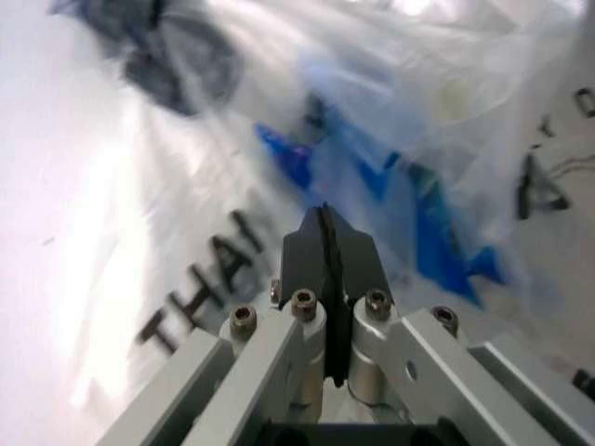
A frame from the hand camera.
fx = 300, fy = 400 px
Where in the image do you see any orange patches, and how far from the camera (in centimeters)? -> This photo doesn't show any orange patches.
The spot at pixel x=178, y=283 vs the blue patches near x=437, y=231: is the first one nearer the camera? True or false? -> True
